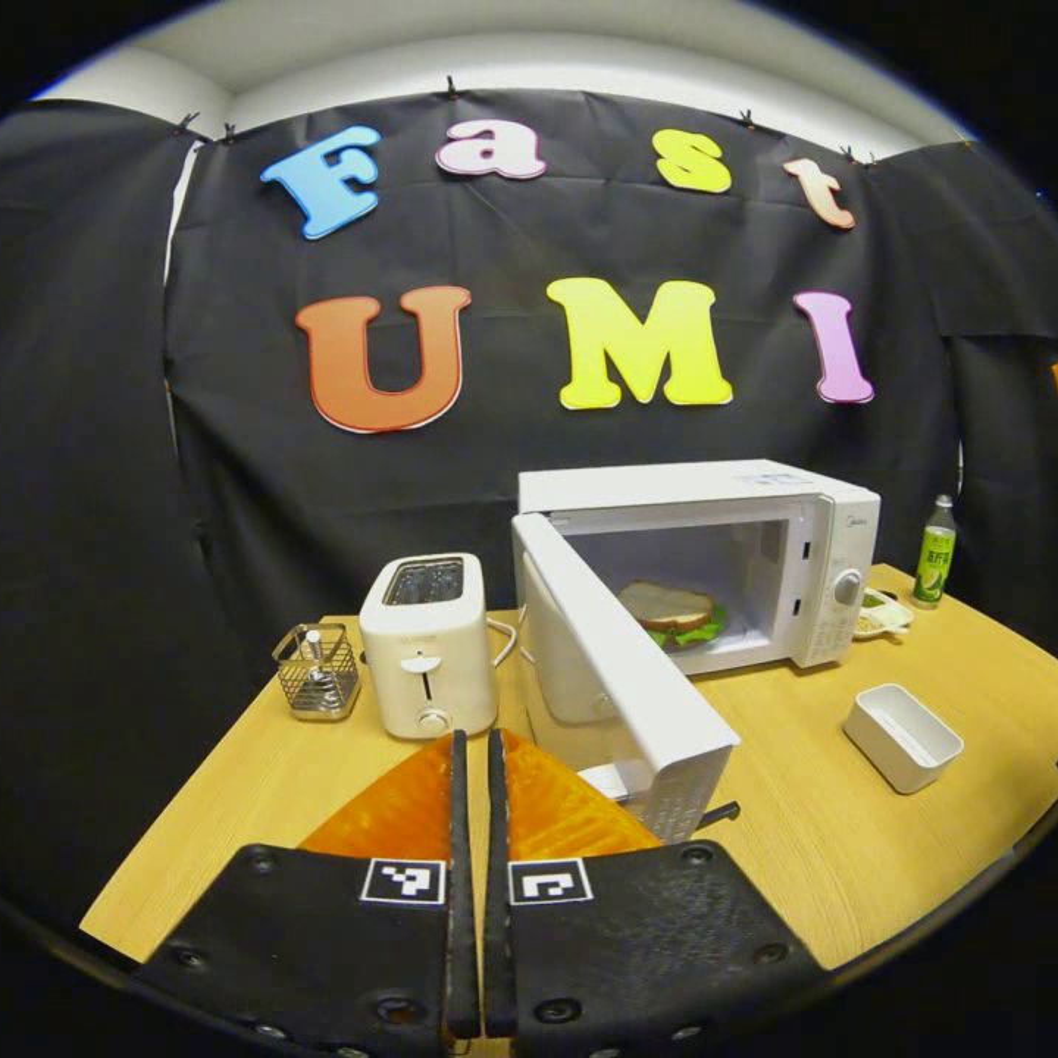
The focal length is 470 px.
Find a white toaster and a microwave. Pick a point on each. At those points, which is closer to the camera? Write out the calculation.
White toaster: pixel (429, 648), depth ~ 41.4 cm
Microwave: pixel (716, 560), depth ~ 62.2 cm
Compare the depths: 41.4 < 62.2
Answer: white toaster
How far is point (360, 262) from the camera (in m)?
0.714
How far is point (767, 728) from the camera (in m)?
0.404
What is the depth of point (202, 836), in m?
0.280
